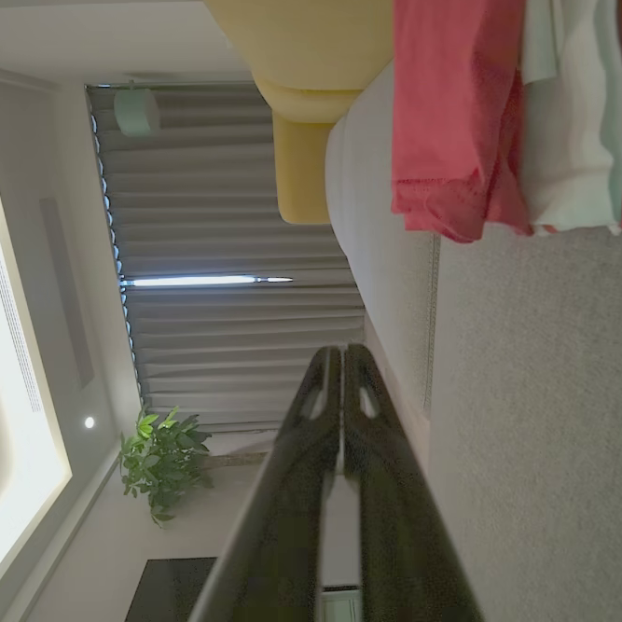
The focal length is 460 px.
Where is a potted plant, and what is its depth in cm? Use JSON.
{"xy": [165, 450], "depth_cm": 337.3}
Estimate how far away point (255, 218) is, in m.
3.652
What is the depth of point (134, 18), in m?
1.694
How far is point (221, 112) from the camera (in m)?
3.369
